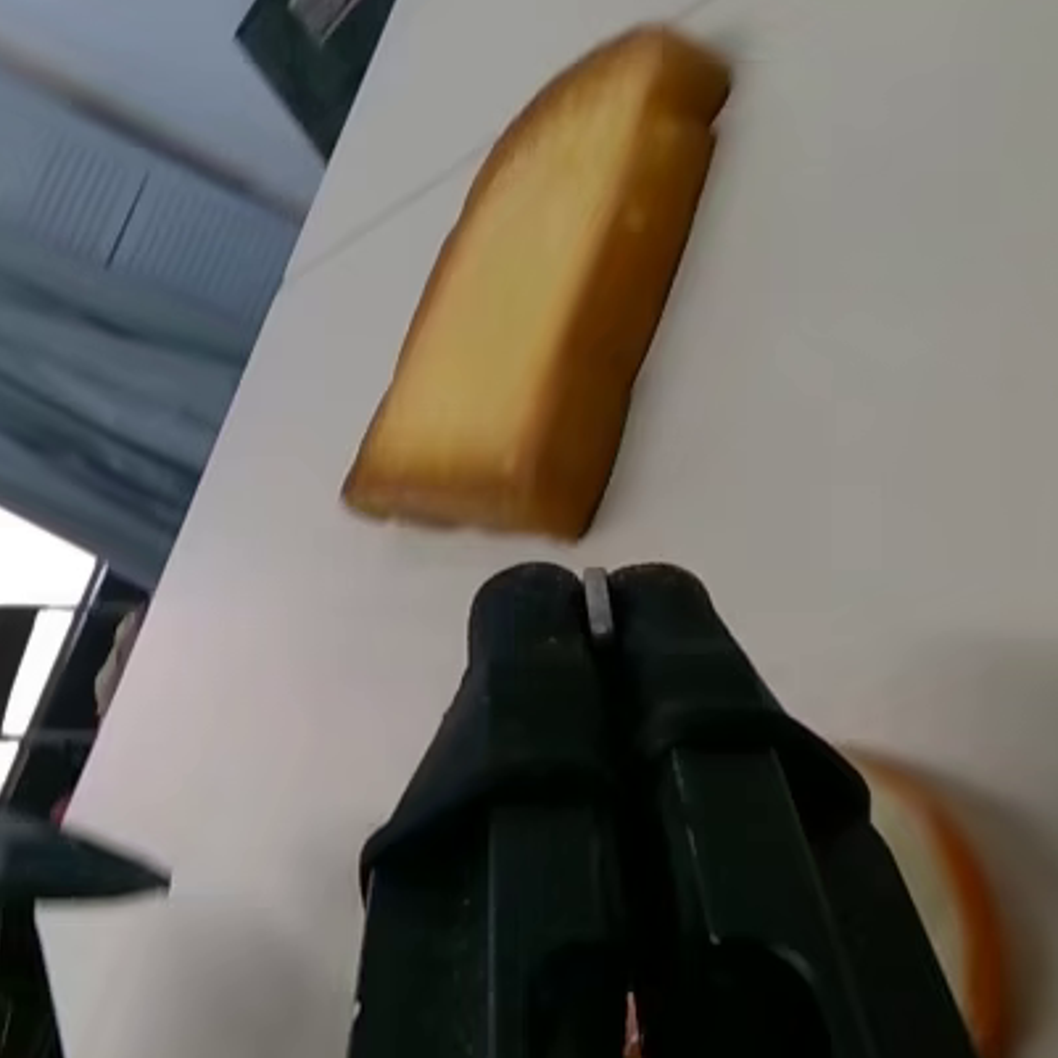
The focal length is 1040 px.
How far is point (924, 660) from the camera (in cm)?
14.6
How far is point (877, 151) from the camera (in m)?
0.20
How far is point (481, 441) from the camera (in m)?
0.26
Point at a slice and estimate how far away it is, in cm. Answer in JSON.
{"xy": [497, 428], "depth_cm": 25.1}
